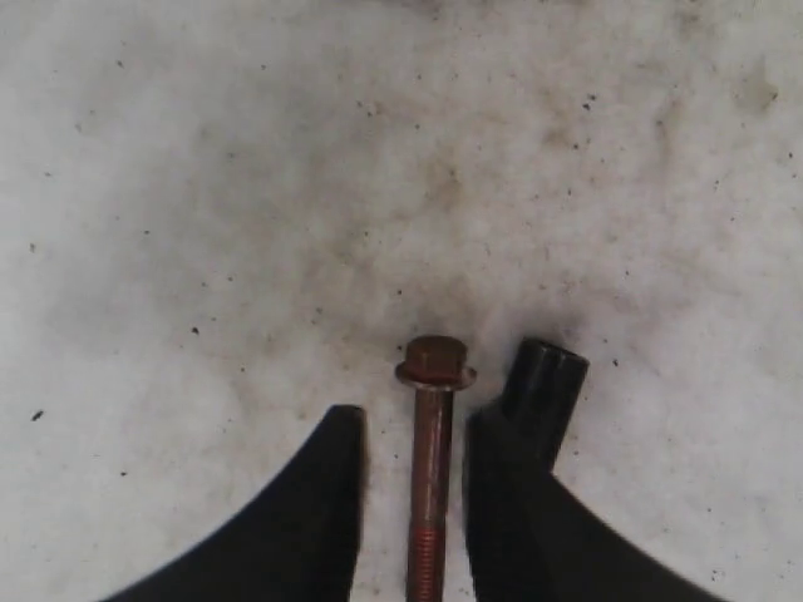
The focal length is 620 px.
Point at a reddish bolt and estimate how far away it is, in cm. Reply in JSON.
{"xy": [432, 477], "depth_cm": 15.9}
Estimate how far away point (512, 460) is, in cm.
9.3
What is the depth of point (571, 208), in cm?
16.6
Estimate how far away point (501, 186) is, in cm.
16.3
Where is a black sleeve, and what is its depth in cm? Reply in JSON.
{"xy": [547, 384], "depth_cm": 15.5}
